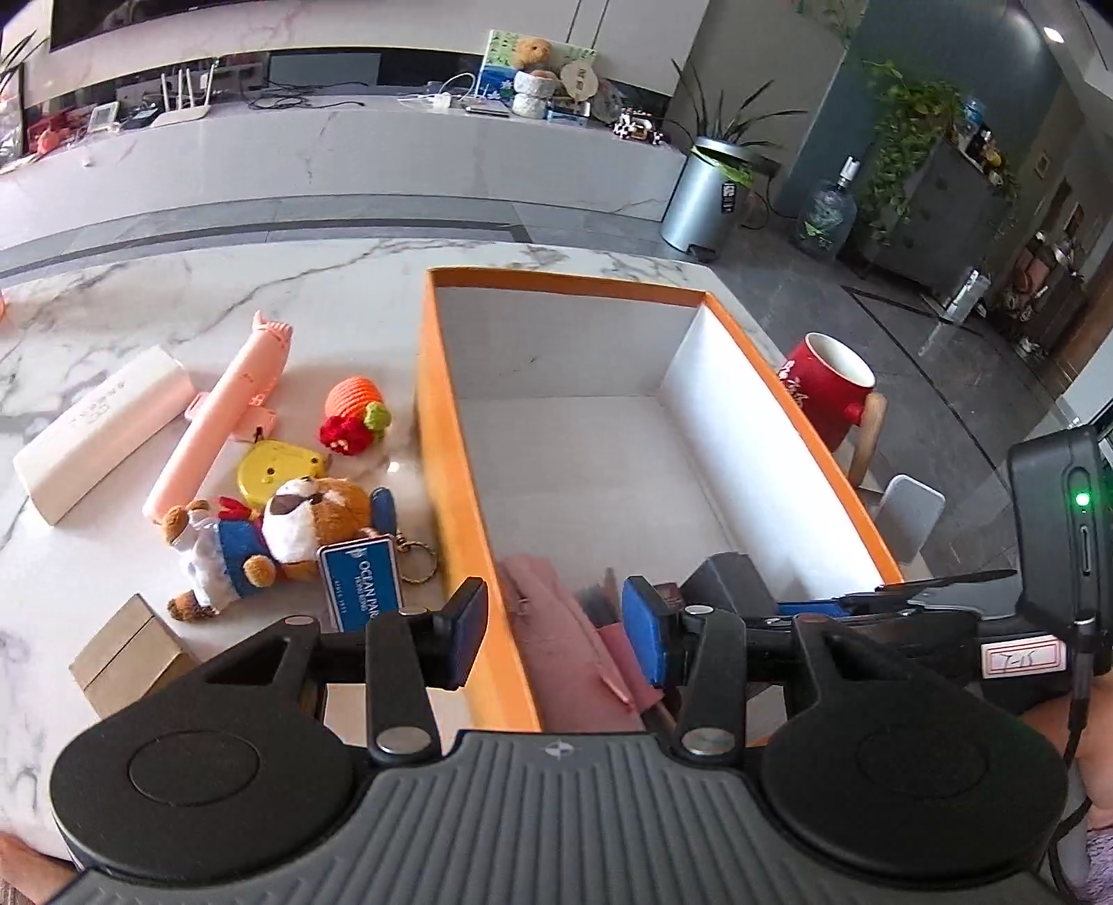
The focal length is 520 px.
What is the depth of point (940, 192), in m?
1.935
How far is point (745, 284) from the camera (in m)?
1.729
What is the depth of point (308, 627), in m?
0.087
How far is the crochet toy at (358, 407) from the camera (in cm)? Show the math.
Real size: about 5.3 cm
Endpoints: (348, 456), (365, 377)
Size in the image = sqrt((365 - 348)^2 + (456 - 377)^2) = 81 px
Depth = focal length * real size / size in the image = 520 * 5.3 / 81 = 34.0 cm
